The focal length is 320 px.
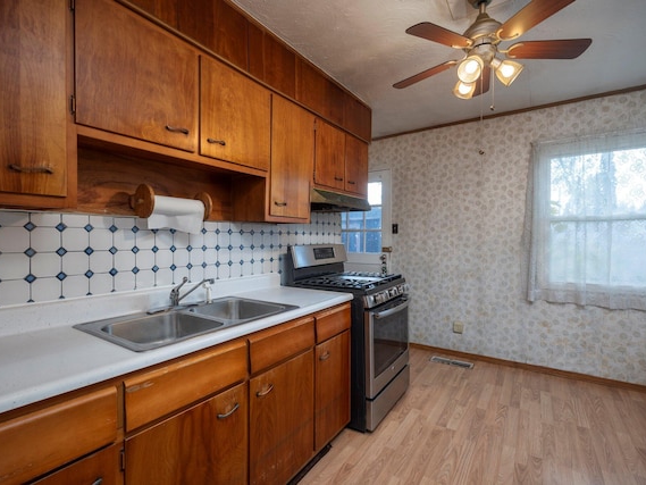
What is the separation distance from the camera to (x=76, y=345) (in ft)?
3.38

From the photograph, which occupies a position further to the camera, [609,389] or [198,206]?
[609,389]

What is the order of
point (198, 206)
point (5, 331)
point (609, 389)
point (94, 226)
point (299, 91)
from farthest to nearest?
1. point (609, 389)
2. point (299, 91)
3. point (198, 206)
4. point (94, 226)
5. point (5, 331)

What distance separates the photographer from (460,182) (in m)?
3.27

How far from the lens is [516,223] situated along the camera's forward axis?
3.00m

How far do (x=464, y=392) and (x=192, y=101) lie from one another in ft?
9.06

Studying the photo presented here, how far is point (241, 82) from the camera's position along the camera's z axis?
63.9 inches

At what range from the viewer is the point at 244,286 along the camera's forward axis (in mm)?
2048

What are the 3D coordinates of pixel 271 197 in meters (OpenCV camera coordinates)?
(-0.30, -0.27, 1.87)

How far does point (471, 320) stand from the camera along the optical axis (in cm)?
323

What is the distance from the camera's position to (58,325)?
125 centimetres

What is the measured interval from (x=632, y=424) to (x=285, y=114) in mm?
3002

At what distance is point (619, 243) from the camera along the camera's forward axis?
2584 mm

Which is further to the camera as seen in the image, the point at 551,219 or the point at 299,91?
the point at 551,219

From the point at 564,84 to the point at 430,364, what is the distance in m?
2.59

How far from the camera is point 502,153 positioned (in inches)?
121

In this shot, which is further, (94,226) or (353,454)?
(353,454)

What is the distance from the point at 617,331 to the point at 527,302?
0.62 metres

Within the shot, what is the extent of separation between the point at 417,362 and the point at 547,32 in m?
2.73

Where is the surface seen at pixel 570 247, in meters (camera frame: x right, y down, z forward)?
(2.08, 0.04, 2.76)

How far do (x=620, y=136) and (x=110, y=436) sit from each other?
143 inches

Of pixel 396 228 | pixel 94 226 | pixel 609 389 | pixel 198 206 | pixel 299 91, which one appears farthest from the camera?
pixel 396 228

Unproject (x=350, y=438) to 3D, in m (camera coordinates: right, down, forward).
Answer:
(0.17, 1.22, 1.99)
